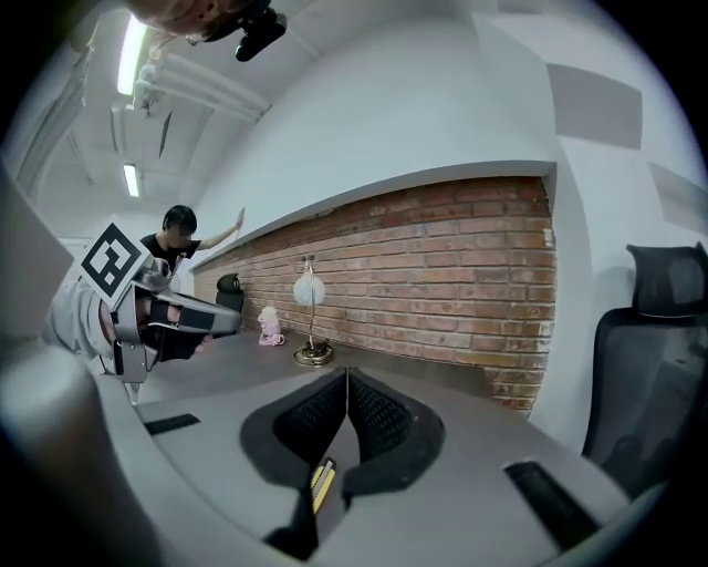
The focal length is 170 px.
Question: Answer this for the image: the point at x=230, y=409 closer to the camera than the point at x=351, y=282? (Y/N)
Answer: Y.

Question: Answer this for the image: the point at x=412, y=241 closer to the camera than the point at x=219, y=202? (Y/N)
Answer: Y.

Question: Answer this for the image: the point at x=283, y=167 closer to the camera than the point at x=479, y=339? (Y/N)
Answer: N.

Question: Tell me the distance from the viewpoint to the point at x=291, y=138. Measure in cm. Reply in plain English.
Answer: Looks like 81.3 cm.

